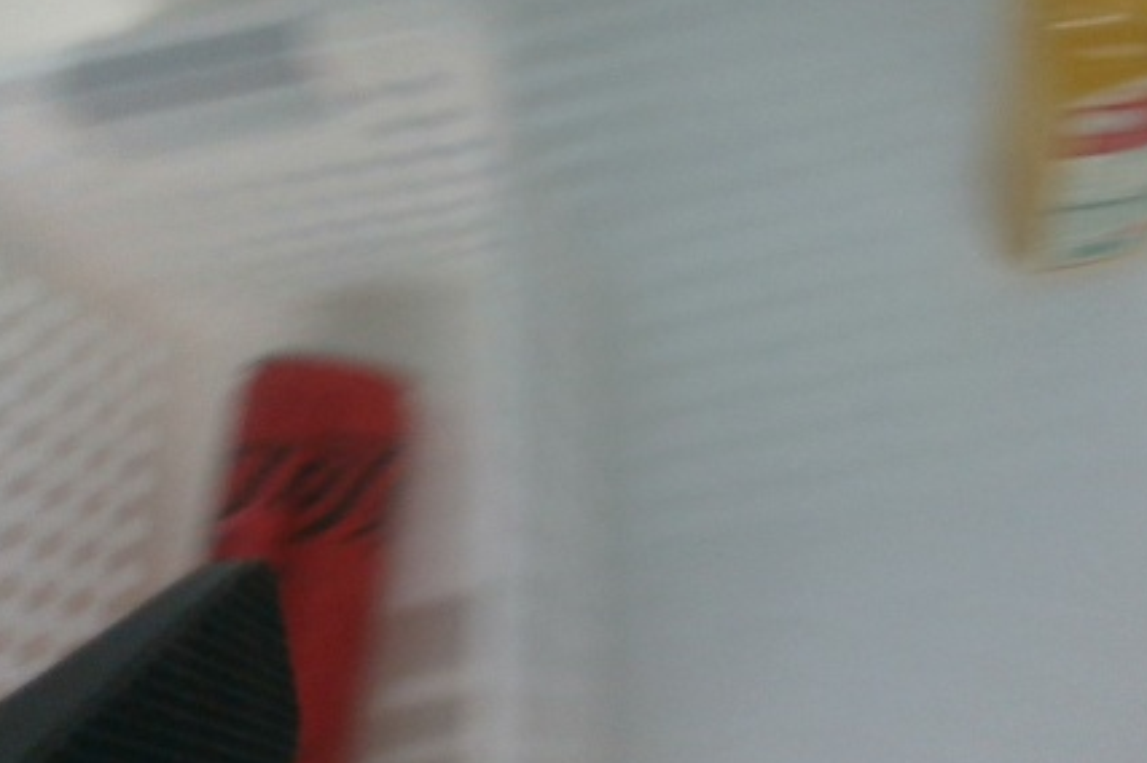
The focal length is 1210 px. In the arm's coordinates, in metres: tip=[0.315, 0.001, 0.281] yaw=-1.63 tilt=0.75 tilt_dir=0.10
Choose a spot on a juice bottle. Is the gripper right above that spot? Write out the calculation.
Juice bottle: pixel (1142, 60)
Where the gripper would land: (891, 726)
Offset right in the image ≈ 0.081 m
Offset up in the image ≈ 0.144 m
Image right, in the arm's axes = (cos(yaw), sin(yaw)) = (cos(-1.63), sin(-1.63)) = (-0.059, -0.998)
Image up, in the arm's axes = (-sin(yaw), cos(yaw)) = (0.998, -0.059)
Move = offset right * image right + offset up * image up = 0.081 * (-0.059, -0.998) + 0.144 * (0.998, -0.059) = (0.139, -0.089) m
New position = tip + move = (0.315, 0.001) + (0.139, -0.089) = (0.454, -0.088) m
Distance to move = sqrt(0.139^2 + (-0.089)^2) = 0.165 m
Lined up (within 0.02 m)? 0.165 >= 0.02, so no
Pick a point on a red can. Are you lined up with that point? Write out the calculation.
Red can: pixel (315, 546)
Where the gripper would land: (891, 726)
Offset right in the image ≈ -0.167 m
Offset up in the image ≈ 0.058 m
Image right, in the arm's axes = (cos(yaw), sin(yaw)) = (cos(-1.63), sin(-1.63)) = (-0.059, -0.998)
Image up, in the arm's axes = (-sin(yaw), cos(yaw)) = (0.998, -0.059)
Move = offset right * image right + offset up * image up = -0.167 * (-0.059, -0.998) + 0.058 * (0.998, -0.059) = (0.068, 0.163) m
New position = tip + move = (0.315, 0.001) + (0.068, 0.163) = (0.383, 0.164) m
Distance to move = sqrt(0.068^2 + 0.163^2) = 0.177 m
Lined up (within 0.02 m)? 0.177 >= 0.02, so no
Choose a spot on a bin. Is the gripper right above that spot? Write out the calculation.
Bin: pixel (14, 385)
Where the gripper would land: (891, 726)
Offset right in the image ≈ -0.249 m
Offset up in the image ≈ 0.107 m
Image right, in the arm's axes = (cos(yaw), sin(yaw)) = (cos(-1.63), sin(-1.63)) = (-0.059, -0.998)
Image up, in the arm's axes = (-sin(yaw), cos(yaw)) = (0.998, -0.059)
Move = offset right * image right + offset up * image up = -0.249 * (-0.059, -0.998) + 0.107 * (0.998, -0.059) = (0.121, 0.242) m
New position = tip + move = (0.315, 0.001) + (0.121, 0.242) = (0.436, 0.243) m
Distance to move = sqrt(0.121^2 + 0.242^2) = 0.271 m
Lined up (within 0.02 m)? 0.271 >= 0.02, so no
